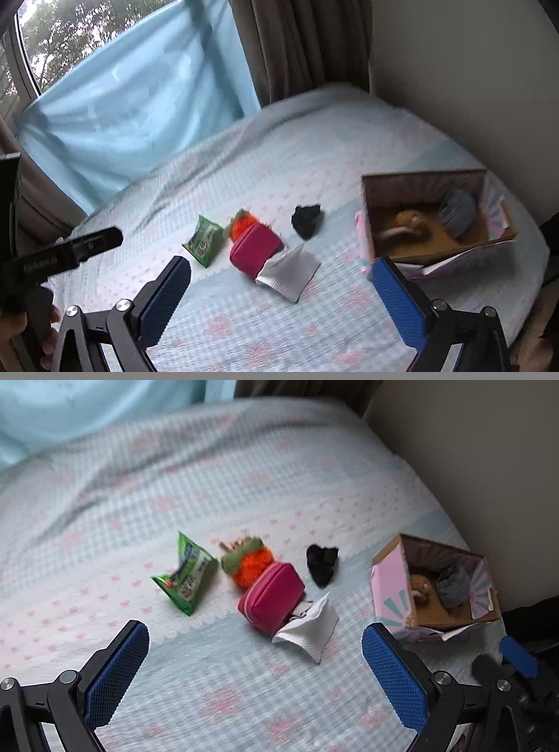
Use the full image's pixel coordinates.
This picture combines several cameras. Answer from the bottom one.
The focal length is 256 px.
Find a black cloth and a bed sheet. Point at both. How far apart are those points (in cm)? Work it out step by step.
Black cloth: pixel (322, 563), depth ~ 43.9 cm
Bed sheet: pixel (215, 712), depth ~ 30.7 cm
Difference in the image plane ~ 26.9 cm
Depth difference = 43.9 - 30.7 = 13.2 cm
Distance = sqrt(difference in the image plane**2 + depth difference**2) = sqrt(26.9**2 + 13.2**2) = 30.0 cm
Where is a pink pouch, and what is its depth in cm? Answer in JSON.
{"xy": [272, 597], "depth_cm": 36.0}
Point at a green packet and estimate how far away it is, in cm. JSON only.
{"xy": [185, 577], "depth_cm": 35.5}
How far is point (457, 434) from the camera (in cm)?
60.9
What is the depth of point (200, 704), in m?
0.308
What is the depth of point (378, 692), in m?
0.359
